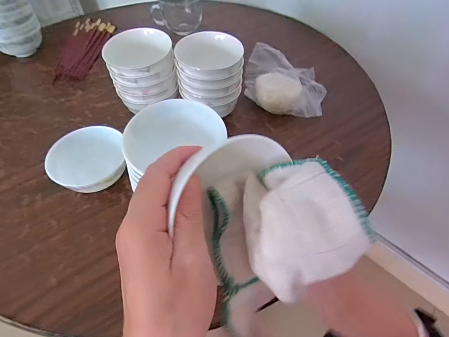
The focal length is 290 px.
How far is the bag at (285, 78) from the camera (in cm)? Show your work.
Endpoints: (245, 67), (321, 106)
Real span ≈ 15.9 cm
Apparent span = sqrt((321 - 245)^2 + (106 - 67)^2) = 85 px
Distance from the camera = focal length * real span / apparent span = 290 * 15.9 / 85 = 54.2 cm
